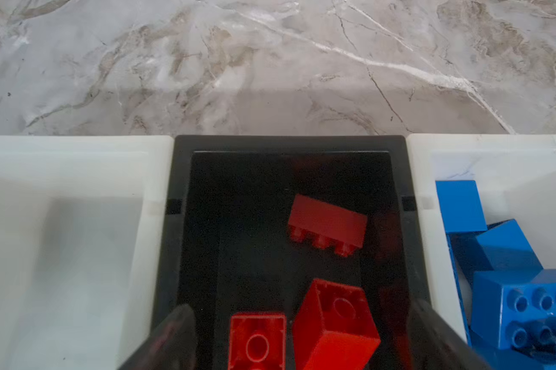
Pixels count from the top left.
How much should the end effector move right or left, up or down, and forward or back to get to the black bin at (291, 142)?
Answer:
left: 3 mm, up: 29 mm, forward: 73 mm
How should the jaws travel relative to themselves to get to the empty white bin at (28, 144)?
Answer:
left: 130 mm, up: 32 mm, forward: 68 mm
